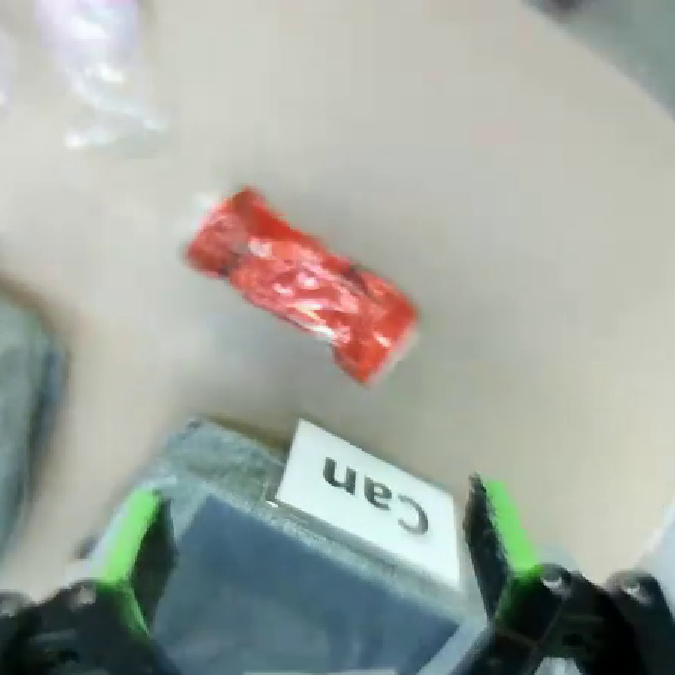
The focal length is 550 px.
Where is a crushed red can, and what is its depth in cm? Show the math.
Position in the image: (280, 266)
Opposite edges: (206, 214), (404, 352)
Span in pixels = sqrt((404 - 206)**2 + (352 - 214)**2) = 241 px
Actual span ~ 11.7 cm
Distance = focal length * actual span / span in pixels = 550 * 11.7 / 241 = 26.7 cm
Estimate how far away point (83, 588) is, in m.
0.10
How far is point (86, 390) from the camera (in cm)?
31.7
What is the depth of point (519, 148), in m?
0.29
